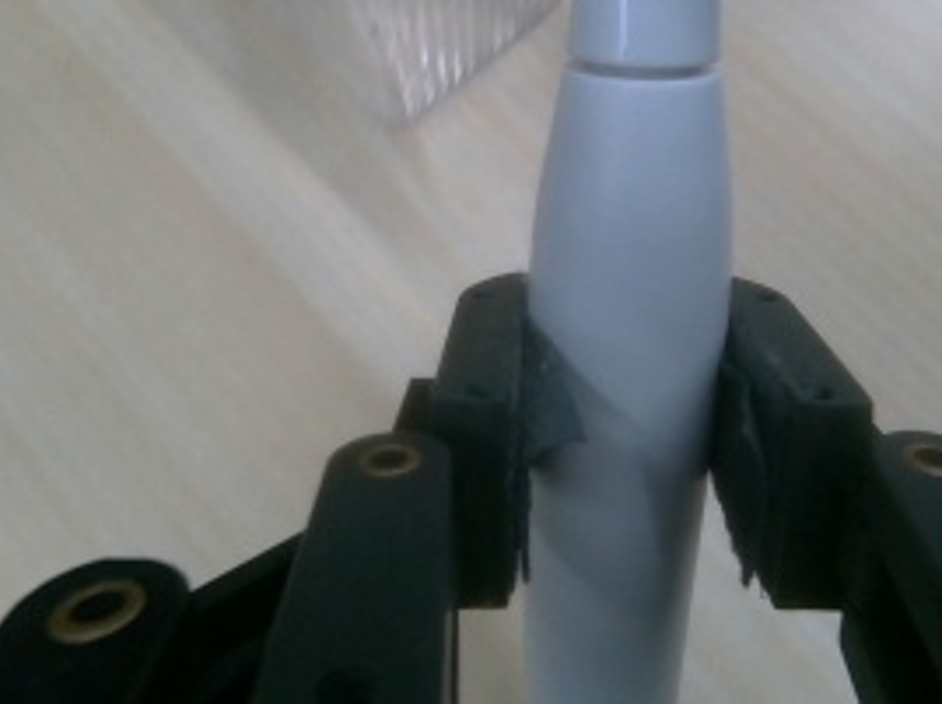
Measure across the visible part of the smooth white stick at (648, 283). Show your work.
Actual size ≈ 2.3 cm
Edges: (530, 282), (726, 284)
Apparent size = sqrt((726 - 530)^2 + (284 - 282)^2) = 196 px
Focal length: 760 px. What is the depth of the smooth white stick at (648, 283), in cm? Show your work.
Depth = focal length * actual size / apparent size = 760 * 2.3 / 196 = 8.9 cm
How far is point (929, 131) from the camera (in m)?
0.254
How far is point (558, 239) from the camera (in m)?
0.087
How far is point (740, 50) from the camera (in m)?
0.260
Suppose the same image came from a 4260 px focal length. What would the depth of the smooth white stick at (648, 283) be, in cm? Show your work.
Depth = focal length * actual size / apparent size = 4260 * 2.3 / 196 = 50.0 cm
